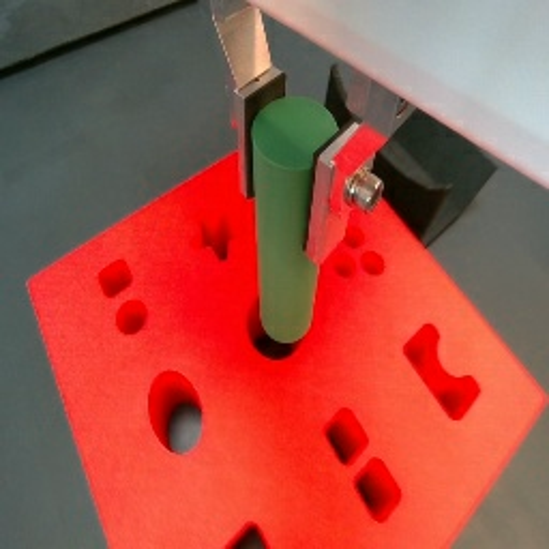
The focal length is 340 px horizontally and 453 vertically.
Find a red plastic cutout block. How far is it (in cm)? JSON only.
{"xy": [185, 331], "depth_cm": 19.9}
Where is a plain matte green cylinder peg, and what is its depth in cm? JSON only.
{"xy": [286, 136], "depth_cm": 12.2}
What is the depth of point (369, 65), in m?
0.075
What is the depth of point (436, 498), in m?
0.170
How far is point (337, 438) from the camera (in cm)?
20.8
